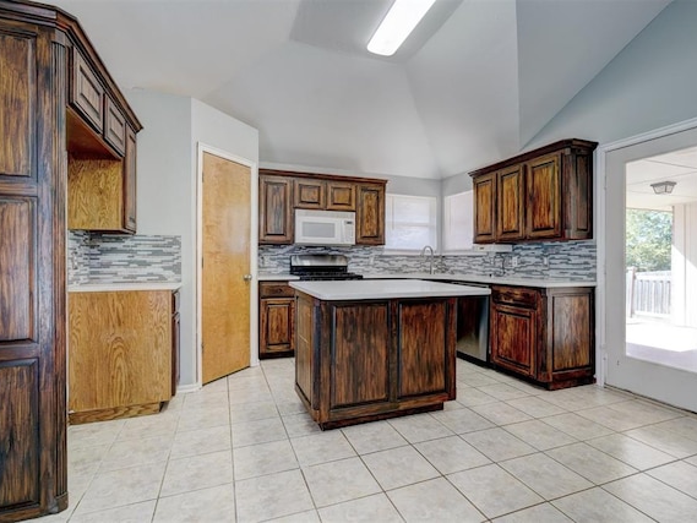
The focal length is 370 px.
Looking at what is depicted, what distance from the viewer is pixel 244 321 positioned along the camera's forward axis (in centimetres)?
383

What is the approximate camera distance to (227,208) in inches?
142

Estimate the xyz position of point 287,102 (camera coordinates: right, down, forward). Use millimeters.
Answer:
(-691, -1807, 4230)

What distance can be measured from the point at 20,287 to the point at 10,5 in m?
1.18

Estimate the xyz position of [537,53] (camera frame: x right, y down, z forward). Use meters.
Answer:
(1.64, -1.81, 3.18)

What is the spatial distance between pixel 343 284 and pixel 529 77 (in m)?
2.58

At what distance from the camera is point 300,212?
461cm

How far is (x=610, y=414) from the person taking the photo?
2670 mm

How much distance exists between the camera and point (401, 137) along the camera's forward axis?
4.99 meters

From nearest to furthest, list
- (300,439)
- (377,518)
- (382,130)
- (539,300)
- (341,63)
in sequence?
(377,518) < (300,439) < (539,300) < (341,63) < (382,130)

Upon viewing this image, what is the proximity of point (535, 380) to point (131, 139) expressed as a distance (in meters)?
3.91

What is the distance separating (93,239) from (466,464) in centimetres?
319

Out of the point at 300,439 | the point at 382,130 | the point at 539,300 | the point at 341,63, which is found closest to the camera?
the point at 300,439

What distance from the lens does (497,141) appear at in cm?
432

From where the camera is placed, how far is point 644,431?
2385 mm

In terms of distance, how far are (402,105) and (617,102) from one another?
225cm

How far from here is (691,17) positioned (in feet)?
8.59

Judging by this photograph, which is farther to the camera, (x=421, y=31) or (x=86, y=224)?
(x=421, y=31)

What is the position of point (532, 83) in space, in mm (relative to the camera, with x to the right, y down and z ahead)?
(1725, -1666, 3437)

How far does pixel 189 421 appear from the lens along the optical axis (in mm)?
2609

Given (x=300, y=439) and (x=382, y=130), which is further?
(x=382, y=130)

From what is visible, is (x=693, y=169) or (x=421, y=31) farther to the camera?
(x=421, y=31)

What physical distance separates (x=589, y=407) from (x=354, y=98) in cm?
384
